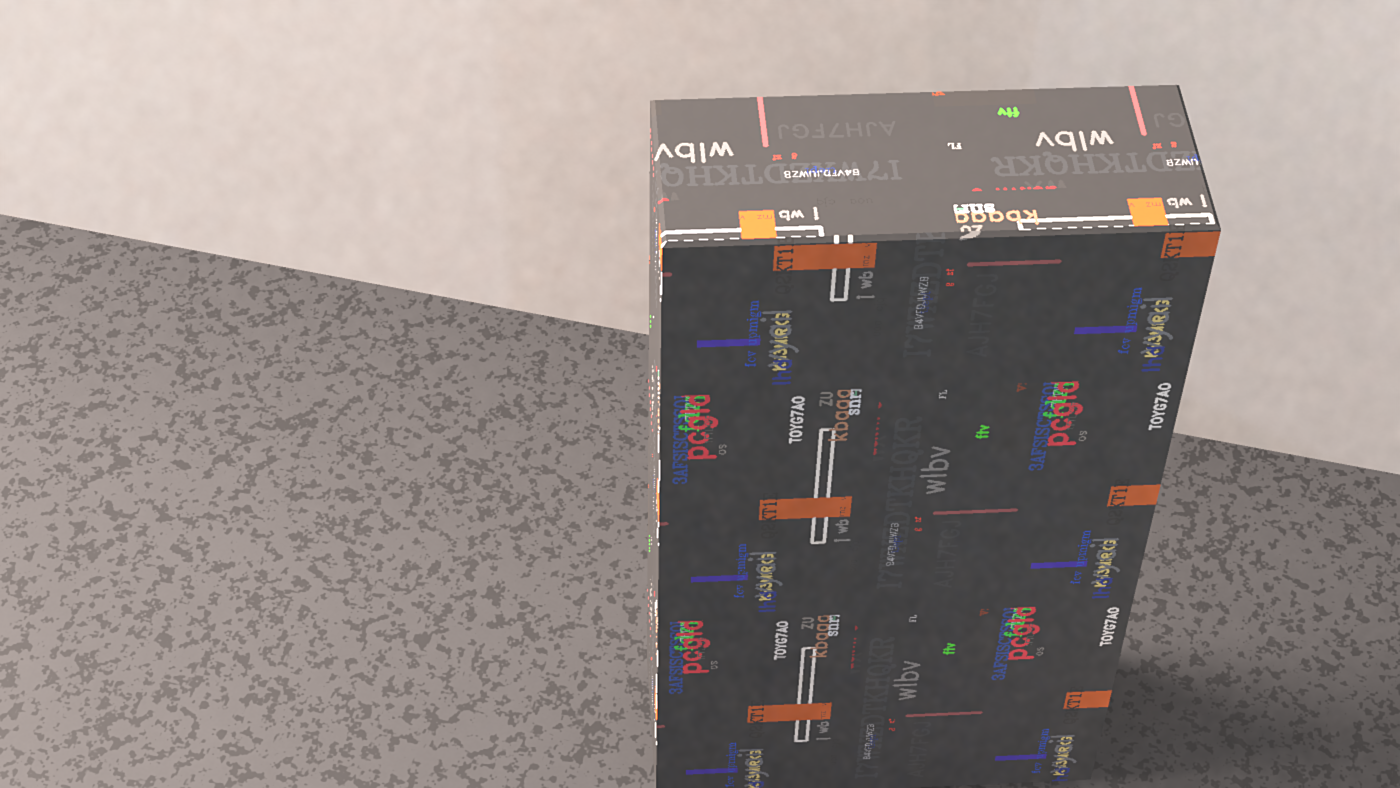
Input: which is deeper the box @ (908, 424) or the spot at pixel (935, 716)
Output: spot at pixel (935, 716)
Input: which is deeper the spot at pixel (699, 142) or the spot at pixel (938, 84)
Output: spot at pixel (938, 84)
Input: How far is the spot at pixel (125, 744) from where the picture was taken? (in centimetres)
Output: 55.0
